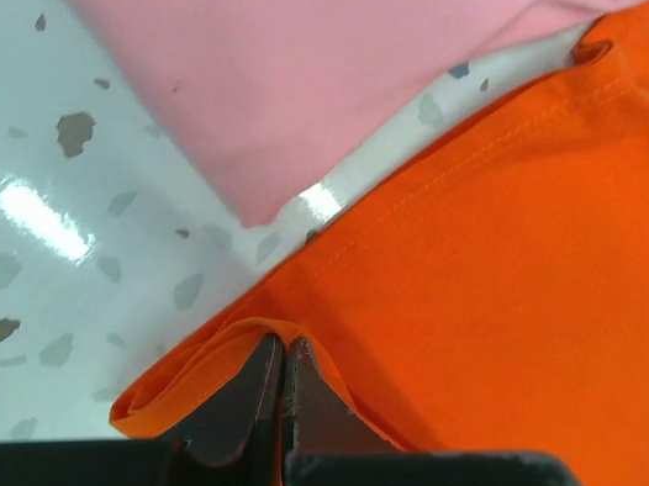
Prompt: does the point at (209,326) exceed 0.32 m in distance from the camera
Options: Yes | No
Response: No

Prompt: Check if the point at (291,21) is closer to camera than the point at (647,16).
Options: No | Yes
Response: Yes

Prompt: How far is the point at (460,226) from where the picture was taken?
Options: 0.412 m | 0.211 m | 0.806 m | 0.108 m
Response: 0.211 m

